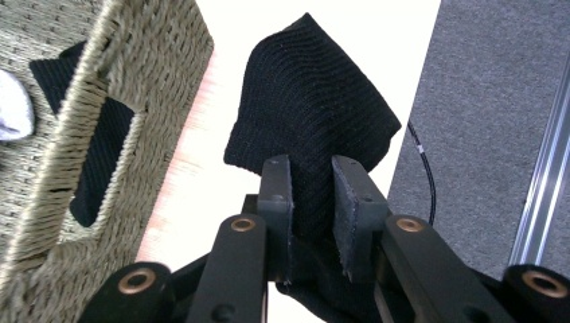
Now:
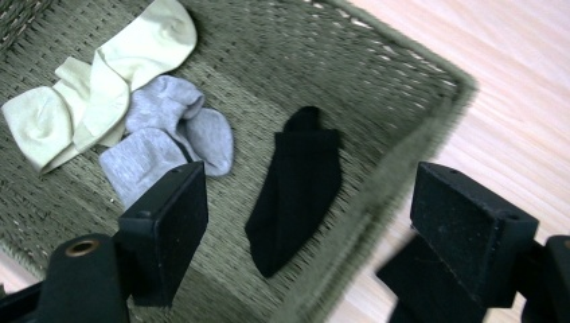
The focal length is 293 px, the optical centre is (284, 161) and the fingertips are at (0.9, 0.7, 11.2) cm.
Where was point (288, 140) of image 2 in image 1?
[66, 66]
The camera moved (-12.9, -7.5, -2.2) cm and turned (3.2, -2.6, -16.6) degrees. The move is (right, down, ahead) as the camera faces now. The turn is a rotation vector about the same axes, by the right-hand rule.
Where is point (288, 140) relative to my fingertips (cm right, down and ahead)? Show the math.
Match in image 1: (66, 66)
Lens distortion: small
Without the rotation = (66, 66) rotated by (-3.2, 2.6, 16.6) degrees = (122, 33)
Disparity in x = 122 − 288 = -166 px
Pixels from centre = 122 − 284 = -162 px
Depth = (focal length × move right − pixels from centre × move ahead) ÷ disparity = (293 × (-12.9) − (-162) × (-2.2)) ÷ (-166) = (-3779.7 − 356.4) ÷ (-166) = -4136.1 ÷ (-166) = 24.9 cm
Right of the camera = (x − centre x) × depth ÷ focal length = (288 − 284) × 24.9 ÷ 293 = 0.3 cm
Down from the camera = (y − centre y) × depth ÷ focal length = (140 − 161) × 24.9 ÷ 293 = -1.8 cm
From the fingertips = (right, down, depth) − fingertips = (0.3, -1.8, 24.9) − (0.9, 0.7, 11.2) = (-0.6, -2.5, 13.7) cm
Between the fingers? no
